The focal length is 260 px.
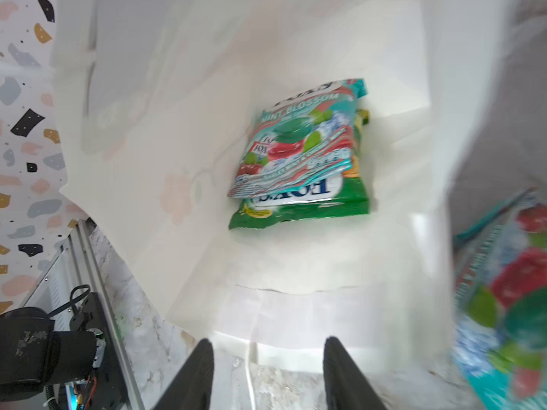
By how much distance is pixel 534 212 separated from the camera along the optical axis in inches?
7.19

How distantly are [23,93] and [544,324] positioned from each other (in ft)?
2.344

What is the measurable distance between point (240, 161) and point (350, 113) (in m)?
0.130

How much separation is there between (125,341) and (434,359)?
39.9cm

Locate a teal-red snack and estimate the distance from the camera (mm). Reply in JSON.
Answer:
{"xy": [300, 138], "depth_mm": 276}

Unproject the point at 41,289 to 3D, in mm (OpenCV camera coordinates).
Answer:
(-518, 177, 555)

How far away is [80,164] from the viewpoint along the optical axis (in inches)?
4.78

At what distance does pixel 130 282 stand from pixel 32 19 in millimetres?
433

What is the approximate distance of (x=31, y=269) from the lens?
1.863 feet

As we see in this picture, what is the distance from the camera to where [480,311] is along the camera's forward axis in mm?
175

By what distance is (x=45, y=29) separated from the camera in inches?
16.61

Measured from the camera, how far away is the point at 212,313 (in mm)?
202

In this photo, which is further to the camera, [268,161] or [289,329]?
[268,161]

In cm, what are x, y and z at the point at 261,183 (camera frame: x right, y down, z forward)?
(-1.3, -2.1, 26.4)

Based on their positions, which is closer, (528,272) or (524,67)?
(528,272)

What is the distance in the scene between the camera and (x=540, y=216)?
18.0cm

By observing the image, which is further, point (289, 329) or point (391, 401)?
point (391, 401)

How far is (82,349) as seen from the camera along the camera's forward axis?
35.7cm
